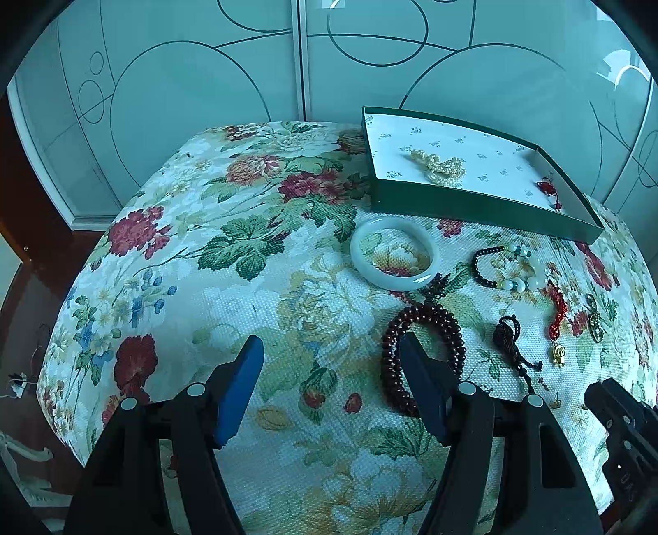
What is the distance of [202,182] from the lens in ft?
0.85

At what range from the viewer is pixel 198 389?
0.239 ft

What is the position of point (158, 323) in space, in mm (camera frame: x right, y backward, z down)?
(-132, -157, 37)

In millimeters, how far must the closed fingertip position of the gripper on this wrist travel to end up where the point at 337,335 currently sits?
24

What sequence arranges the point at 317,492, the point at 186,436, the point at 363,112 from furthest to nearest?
the point at 363,112 > the point at 317,492 > the point at 186,436

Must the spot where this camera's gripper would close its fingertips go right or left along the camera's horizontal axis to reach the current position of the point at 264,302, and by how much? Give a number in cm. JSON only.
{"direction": "left", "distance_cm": 4.5}

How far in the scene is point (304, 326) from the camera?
15.7cm

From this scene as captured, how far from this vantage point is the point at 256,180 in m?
0.25

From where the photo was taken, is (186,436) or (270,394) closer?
(186,436)

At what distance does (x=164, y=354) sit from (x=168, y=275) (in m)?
0.07

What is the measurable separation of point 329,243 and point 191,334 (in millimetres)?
125

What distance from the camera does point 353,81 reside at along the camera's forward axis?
1.035 feet

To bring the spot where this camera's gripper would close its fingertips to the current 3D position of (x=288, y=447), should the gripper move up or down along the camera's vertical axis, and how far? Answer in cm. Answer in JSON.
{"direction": "down", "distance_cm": 6.0}

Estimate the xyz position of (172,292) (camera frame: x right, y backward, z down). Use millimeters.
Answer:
(-128, -173, 14)

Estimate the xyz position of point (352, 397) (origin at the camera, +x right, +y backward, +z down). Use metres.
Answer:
(0.012, -0.131, 0.070)

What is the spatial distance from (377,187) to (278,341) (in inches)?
5.45

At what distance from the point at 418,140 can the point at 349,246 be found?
232 mm

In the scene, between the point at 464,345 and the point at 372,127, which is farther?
the point at 372,127

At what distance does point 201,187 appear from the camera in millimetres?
252

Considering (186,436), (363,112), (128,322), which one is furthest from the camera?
(363,112)

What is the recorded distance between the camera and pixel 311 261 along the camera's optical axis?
0.19 m

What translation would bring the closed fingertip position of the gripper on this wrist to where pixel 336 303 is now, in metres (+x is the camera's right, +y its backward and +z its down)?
(0.003, -0.036, -0.016)

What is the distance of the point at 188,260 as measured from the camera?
191mm

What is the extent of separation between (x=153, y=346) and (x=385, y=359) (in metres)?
0.16

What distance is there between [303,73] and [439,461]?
1.612 ft

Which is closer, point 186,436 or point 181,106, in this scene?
point 186,436

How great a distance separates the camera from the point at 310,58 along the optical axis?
290 millimetres
